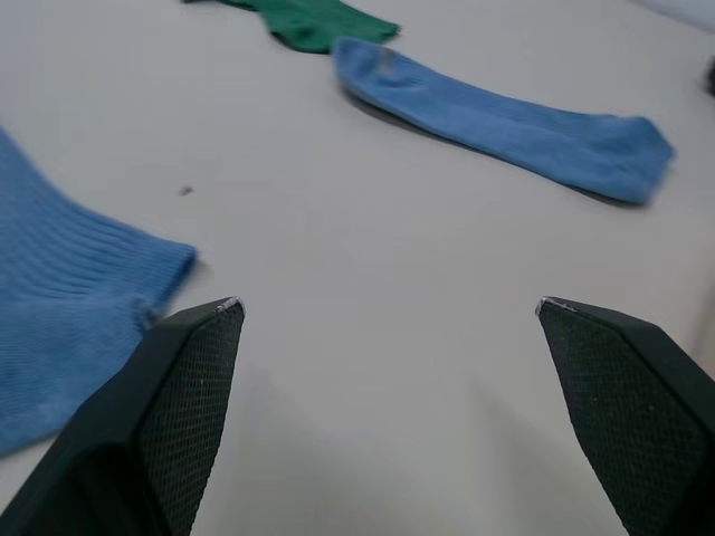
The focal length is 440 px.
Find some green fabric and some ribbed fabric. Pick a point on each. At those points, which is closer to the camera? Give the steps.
Green fabric: pixel (306, 25), depth ≈ 31.7 cm
Ribbed fabric: pixel (615, 156), depth ≈ 26.7 cm
Comparison: 26.7 < 31.7
Answer: ribbed fabric
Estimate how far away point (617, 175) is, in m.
0.252
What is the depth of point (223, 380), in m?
0.089
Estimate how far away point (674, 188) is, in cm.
26.9
